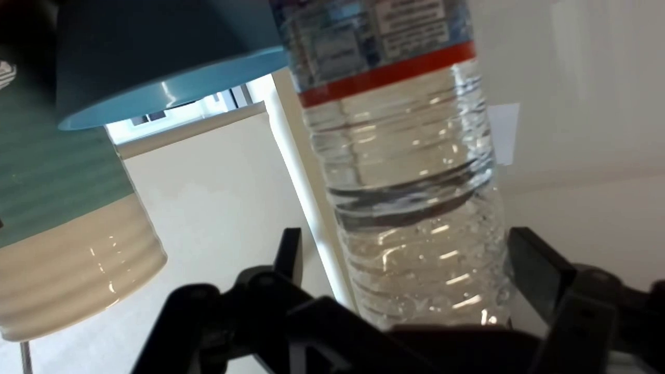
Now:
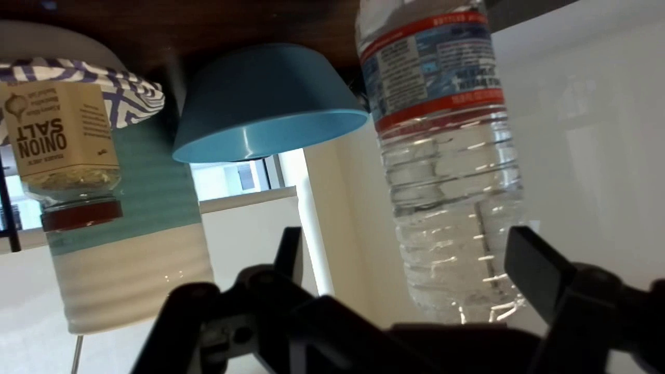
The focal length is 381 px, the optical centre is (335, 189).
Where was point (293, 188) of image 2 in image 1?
[261, 104]
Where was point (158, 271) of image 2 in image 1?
[91, 262]
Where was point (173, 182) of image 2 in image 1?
[83, 152]
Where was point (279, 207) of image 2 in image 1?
[248, 127]
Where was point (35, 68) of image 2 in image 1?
out of view
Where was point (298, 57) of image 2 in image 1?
out of view
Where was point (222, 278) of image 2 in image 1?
[200, 208]
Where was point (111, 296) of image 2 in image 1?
[41, 299]
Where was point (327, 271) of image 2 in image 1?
[308, 186]
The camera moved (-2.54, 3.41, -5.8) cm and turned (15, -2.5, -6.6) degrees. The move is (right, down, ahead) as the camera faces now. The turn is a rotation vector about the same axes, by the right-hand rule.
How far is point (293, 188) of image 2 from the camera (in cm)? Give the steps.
Same point in image 1: (261, 104)
Lens distortion: small
Without the rotation = (261, 104) rotated by (-15, 2.5, 6.6) degrees = (284, 198)
Shift in y = 198 - 188 = 10 px
Pixels from centre = 198 - 189 = 9 px
Depth = (focal length * move down - pixels from centre * move ahead) / shift = (381 * 3.41 - 9 * (-5.8)) / 10 = (1299.21 - (-52.2)) / 10 = 1351.41 / 10 = 135.1 cm
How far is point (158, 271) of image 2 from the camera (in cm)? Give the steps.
Same point in image 1: (91, 262)
Lens distortion: small
Without the rotation = (91, 262) rotated by (-15, 2.5, 6.6) degrees = (83, 339)
Shift in x = 83 - 158 = -75 px
Pixels from centre = 83 - 335 = -252 px
Depth = (focal length * move right - pixels from centre * move ahead) / shift = (381 * (-2.54) - (-252) * (-5.8)) / (-75) = (-967.74 - 1461.6) / (-75) = -2429.34 / (-75) = 32.4 cm
